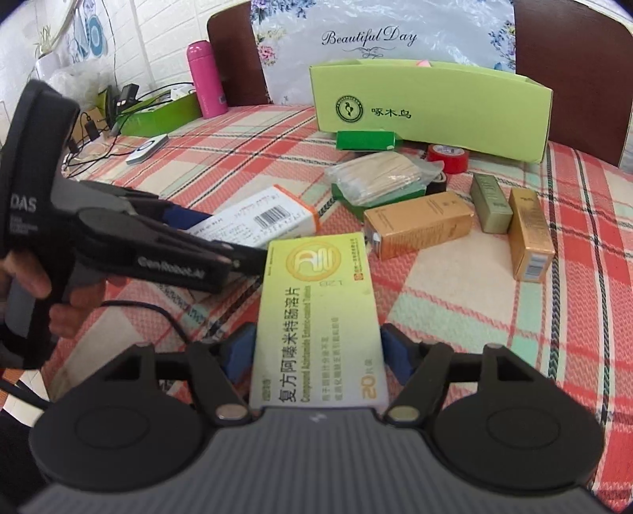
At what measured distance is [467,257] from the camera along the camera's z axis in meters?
0.198

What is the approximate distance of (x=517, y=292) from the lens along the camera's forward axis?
16.8cm

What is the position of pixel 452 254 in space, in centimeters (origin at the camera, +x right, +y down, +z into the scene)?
(10.0, -0.1, 20.2)

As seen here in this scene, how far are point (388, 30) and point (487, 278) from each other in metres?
0.413

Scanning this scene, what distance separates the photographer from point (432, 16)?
30.3 cm

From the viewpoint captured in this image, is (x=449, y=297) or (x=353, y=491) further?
(x=449, y=297)

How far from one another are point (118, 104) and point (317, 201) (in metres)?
0.918

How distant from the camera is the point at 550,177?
0.246 m

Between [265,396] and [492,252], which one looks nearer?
[265,396]

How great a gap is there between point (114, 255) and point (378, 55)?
1.576 ft

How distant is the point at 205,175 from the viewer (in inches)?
14.14

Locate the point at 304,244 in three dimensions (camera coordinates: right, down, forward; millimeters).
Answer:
(-7, -7, 177)

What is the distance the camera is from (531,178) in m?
0.256

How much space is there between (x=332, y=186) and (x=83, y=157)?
807 millimetres

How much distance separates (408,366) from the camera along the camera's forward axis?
9.5 centimetres

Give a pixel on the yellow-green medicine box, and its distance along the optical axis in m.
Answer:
(316, 316), 0.140 m

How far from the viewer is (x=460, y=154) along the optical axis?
0.270 meters

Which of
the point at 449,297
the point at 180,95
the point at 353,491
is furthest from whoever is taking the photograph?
the point at 180,95
